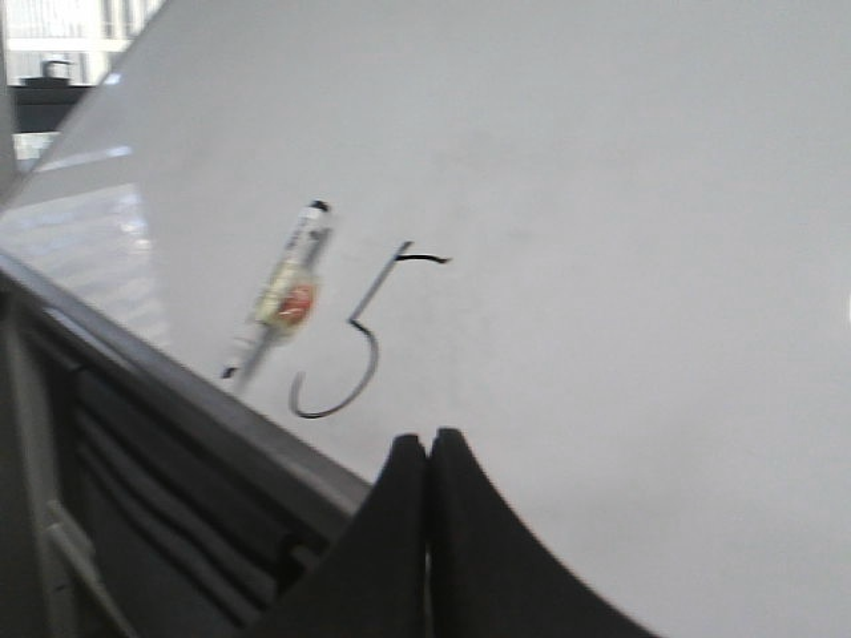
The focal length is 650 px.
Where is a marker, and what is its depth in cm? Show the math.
Pixel: (287, 295)
Opposite edges: (250, 367), (329, 213)
Span in the image = √((329 - 250)² + (367 - 213)²) = 173 px
Physical span ≈ 12.1 cm
Depth = focal length · physical span / span in the image = 650 · 12.1 / 173 = 45.5 cm
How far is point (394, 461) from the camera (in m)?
0.10
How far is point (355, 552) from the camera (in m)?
0.08
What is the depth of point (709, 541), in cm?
25.5
